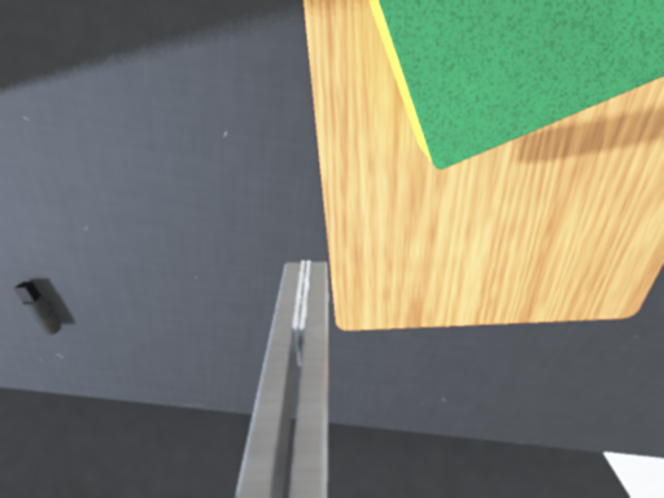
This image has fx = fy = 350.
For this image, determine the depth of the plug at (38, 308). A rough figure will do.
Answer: 23 centimetres
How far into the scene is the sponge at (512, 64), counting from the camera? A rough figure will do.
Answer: 12 centimetres
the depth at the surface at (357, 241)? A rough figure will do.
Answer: 21 centimetres
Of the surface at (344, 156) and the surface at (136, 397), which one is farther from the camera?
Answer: the surface at (136, 397)
